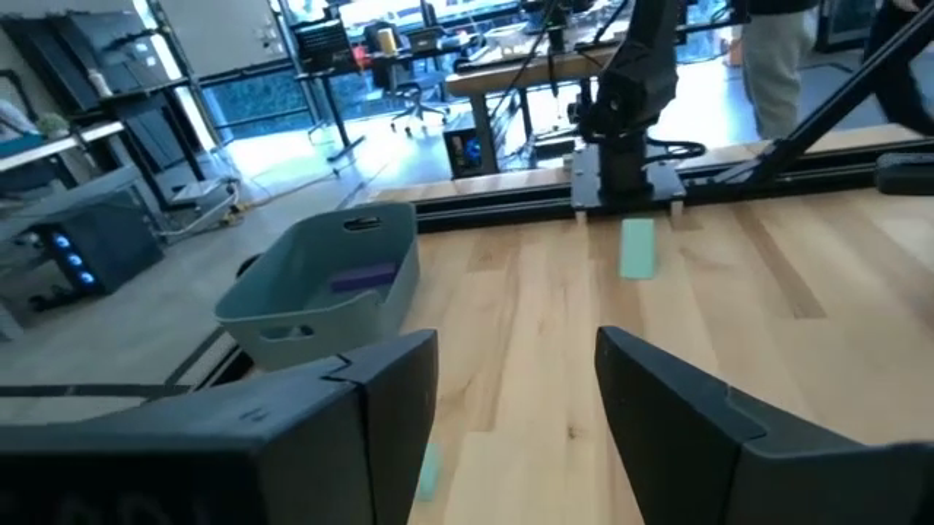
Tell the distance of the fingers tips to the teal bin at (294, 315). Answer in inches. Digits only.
11.1

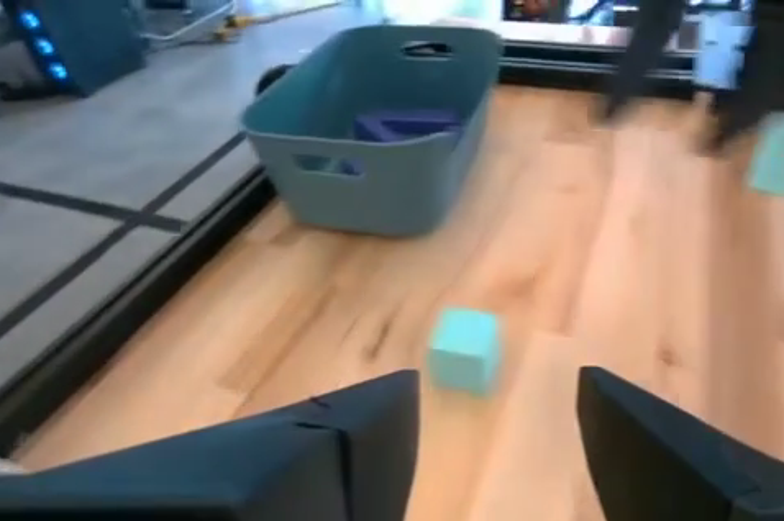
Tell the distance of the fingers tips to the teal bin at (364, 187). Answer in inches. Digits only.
9.9

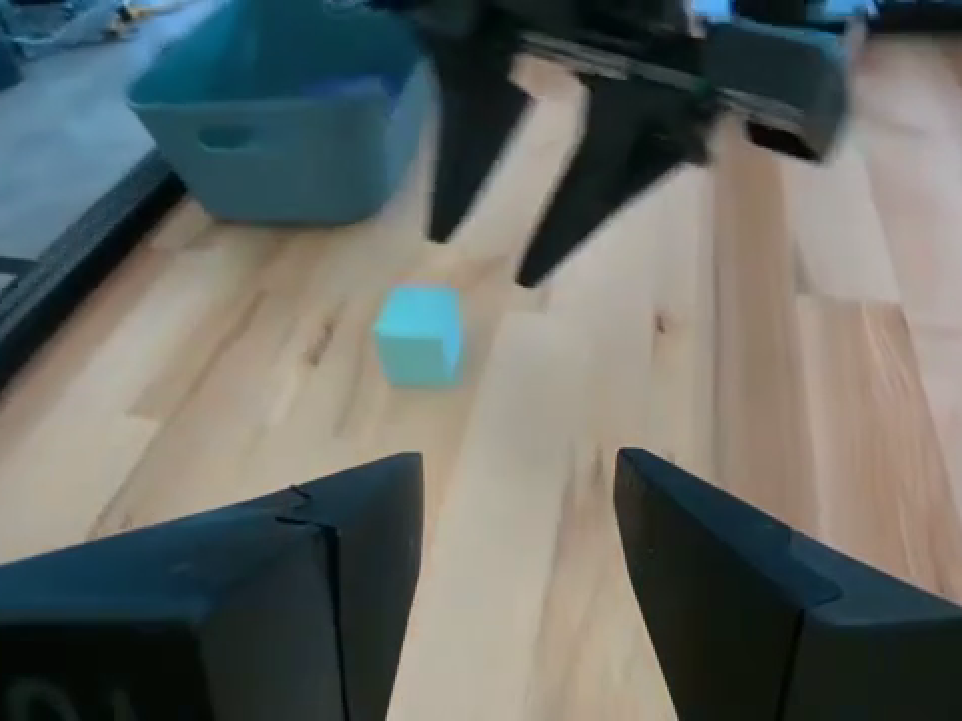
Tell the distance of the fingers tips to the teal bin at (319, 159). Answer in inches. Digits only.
10.6

